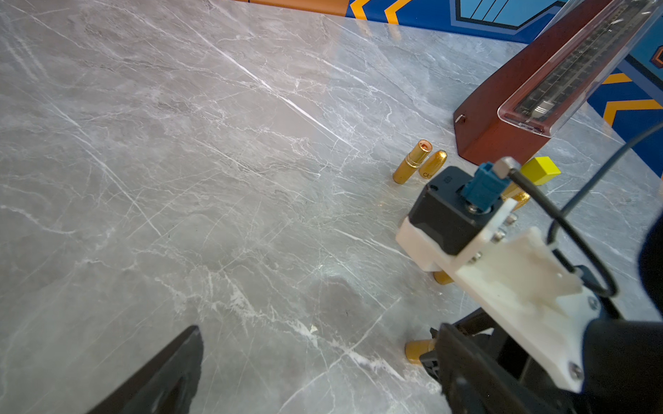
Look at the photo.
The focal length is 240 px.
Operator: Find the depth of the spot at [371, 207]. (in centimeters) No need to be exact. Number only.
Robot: 28
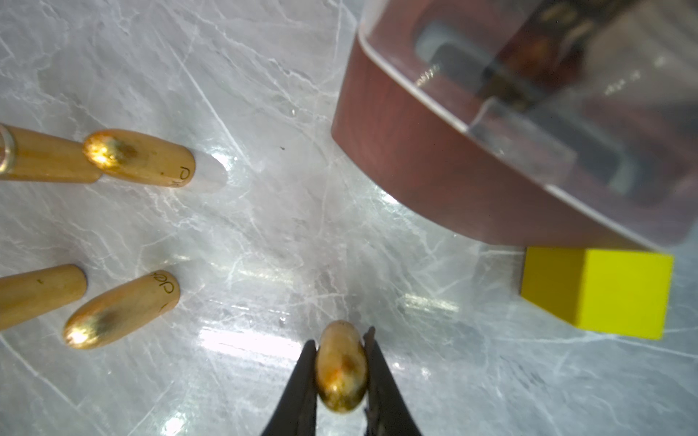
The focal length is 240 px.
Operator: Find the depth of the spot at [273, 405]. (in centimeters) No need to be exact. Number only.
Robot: 12
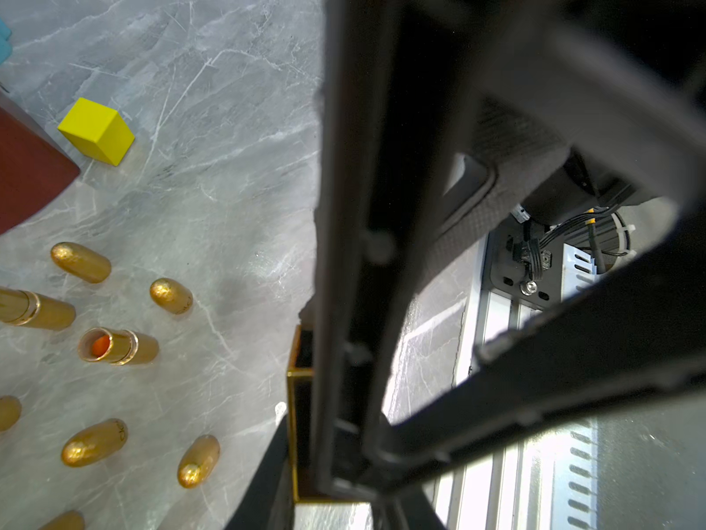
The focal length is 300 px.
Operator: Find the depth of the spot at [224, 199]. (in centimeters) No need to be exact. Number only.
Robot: 24
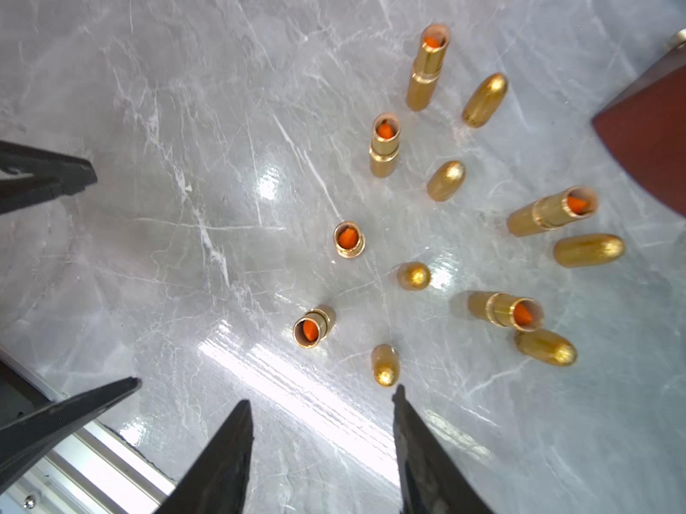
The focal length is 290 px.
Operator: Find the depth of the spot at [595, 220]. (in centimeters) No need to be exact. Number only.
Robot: 21
